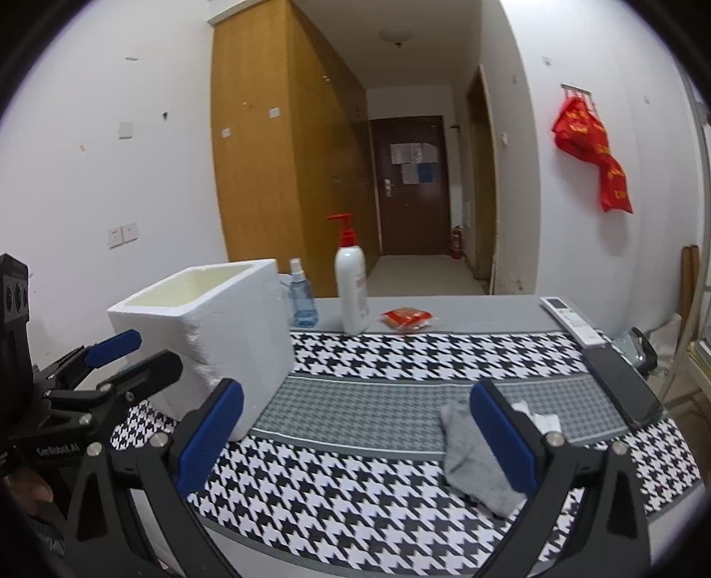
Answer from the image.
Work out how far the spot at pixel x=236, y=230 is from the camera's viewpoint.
~1.579 m
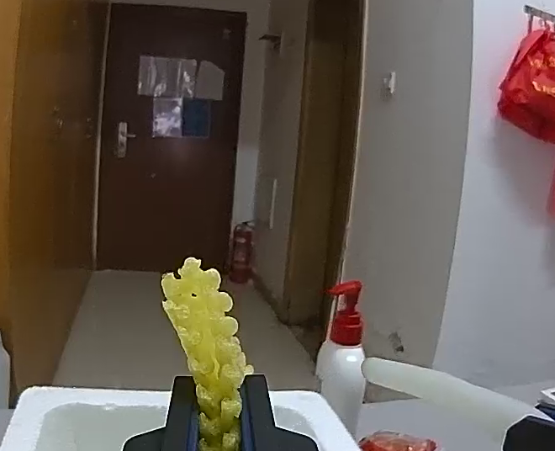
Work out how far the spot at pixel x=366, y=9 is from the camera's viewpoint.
~2.118 m
